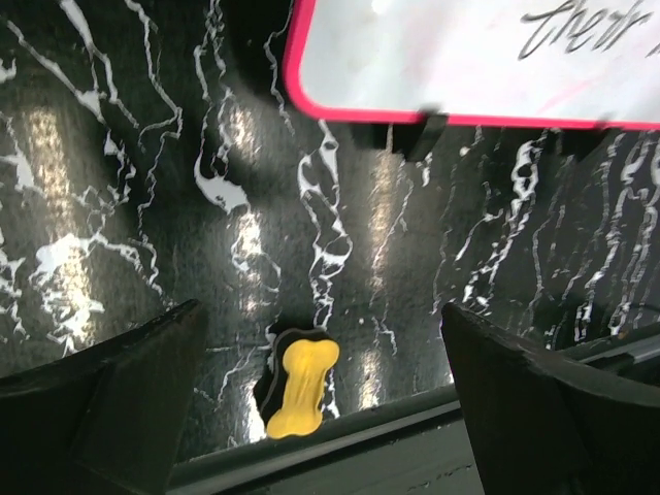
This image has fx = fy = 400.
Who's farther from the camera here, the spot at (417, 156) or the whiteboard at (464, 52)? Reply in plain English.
The spot at (417, 156) is the farther one.
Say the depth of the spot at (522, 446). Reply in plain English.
Roughly 8.5 centimetres.
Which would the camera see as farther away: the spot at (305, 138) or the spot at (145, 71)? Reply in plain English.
Probably the spot at (305, 138).
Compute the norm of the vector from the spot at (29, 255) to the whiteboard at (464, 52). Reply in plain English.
The distance is about 21.9 centimetres.
